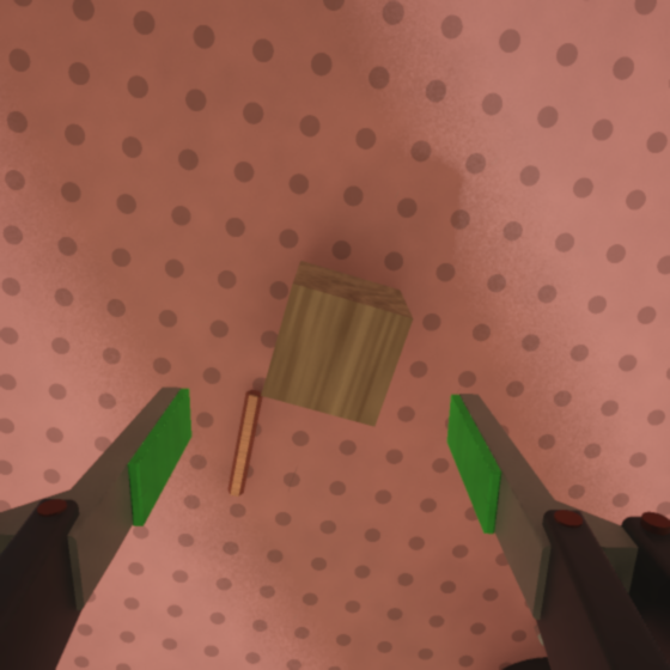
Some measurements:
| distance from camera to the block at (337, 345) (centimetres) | 23 |
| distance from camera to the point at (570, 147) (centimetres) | 25 |
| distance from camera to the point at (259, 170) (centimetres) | 26 |
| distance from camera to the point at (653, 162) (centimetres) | 25 |
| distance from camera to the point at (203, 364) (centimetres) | 28 |
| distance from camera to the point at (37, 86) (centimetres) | 25 |
